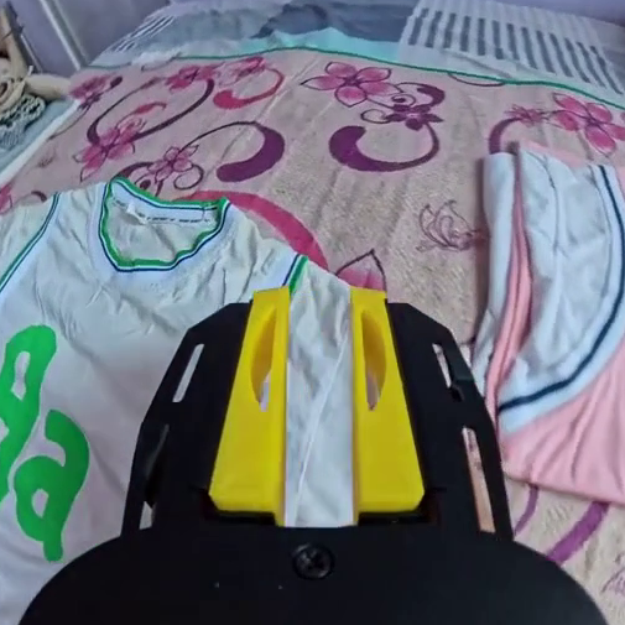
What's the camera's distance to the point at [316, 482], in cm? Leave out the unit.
22.4
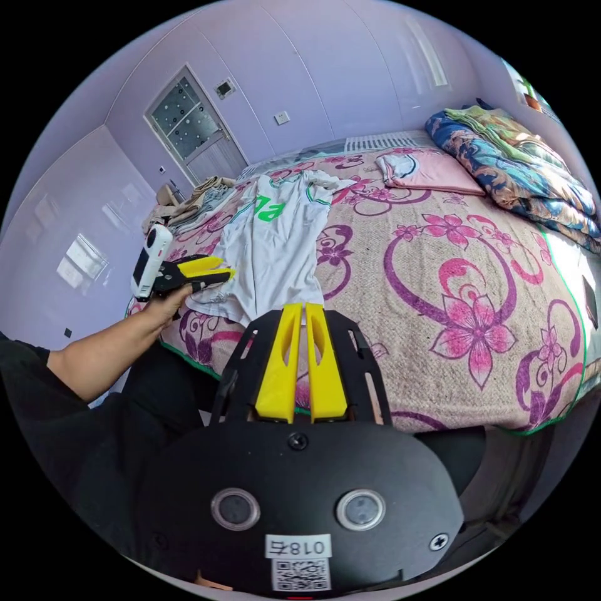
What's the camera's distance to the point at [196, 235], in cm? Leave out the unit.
74.4
